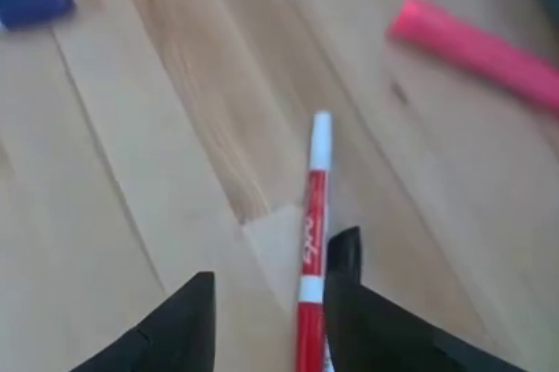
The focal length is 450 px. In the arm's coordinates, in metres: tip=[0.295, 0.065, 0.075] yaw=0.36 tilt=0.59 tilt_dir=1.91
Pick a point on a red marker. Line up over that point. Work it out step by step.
Red marker: at (310, 334)
Going straight down, the gripper lands at: (250, 299)
Offset right in the image ≈ 0.026 m
Offset up in the image ≈ -0.014 m
Image right, in the arm's axes = (cos(yaw), sin(yaw)) = (cos(0.36), sin(0.36)) = (0.936, 0.352)
Image up, in the arm's axes = (-sin(yaw), cos(yaw)) = (-0.352, 0.936)
Move = offset right × image right + offset up × image up = 0.026 × (0.936, 0.352) + (-0.014) × (-0.352, 0.936) = (0.029, -0.004) m
New position = tip + move = (0.295, 0.065) + (0.029, -0.004) = (0.324, 0.061) m
Distance to move = √(0.029² + (-0.004)²) = 0.029 m
Lined up already (within 0.02 m)? 0.029 ≥ 0.02, so no
